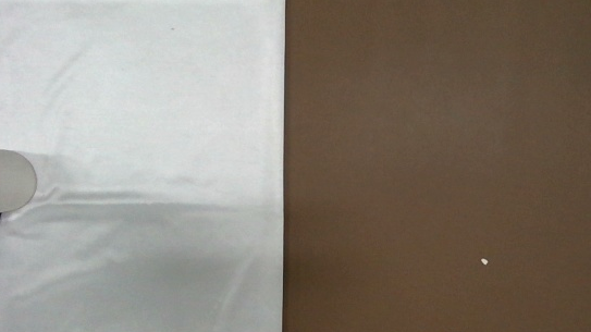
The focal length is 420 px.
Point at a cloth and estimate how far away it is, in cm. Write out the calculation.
Location: (143, 73)
Opposite edges: (27, 205), (282, 207)
Apparent size = sqrt((282 - 27)**2 + (207 - 205)**2) = 255 px
Actual size ~ 37.3 cm
Distance from the camera = focal length * actual size / apparent size = 420 * 37.3 / 255 = 61.4 cm
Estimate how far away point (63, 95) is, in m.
0.60
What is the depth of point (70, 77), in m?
0.59
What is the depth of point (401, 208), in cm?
60.3
